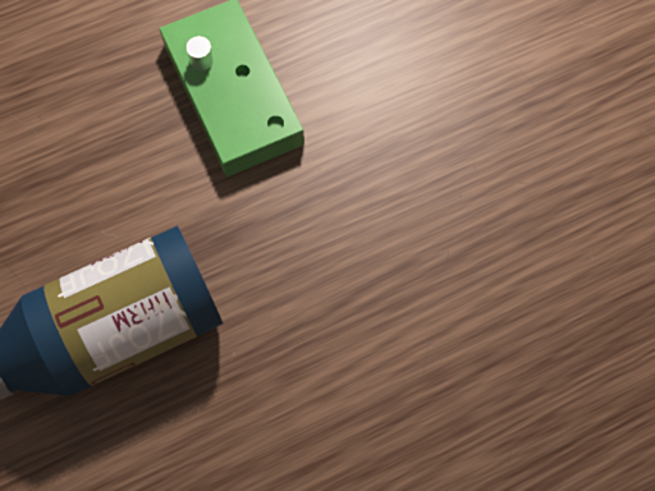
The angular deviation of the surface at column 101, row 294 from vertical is 85 deg.
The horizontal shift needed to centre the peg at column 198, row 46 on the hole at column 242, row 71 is 0.025 m.
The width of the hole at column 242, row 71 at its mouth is 0.009 m.
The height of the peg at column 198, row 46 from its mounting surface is 0.015 m.
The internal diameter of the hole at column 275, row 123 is 0.010 m.
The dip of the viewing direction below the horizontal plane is 71 deg.
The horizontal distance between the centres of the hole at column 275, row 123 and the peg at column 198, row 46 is 0.059 m.
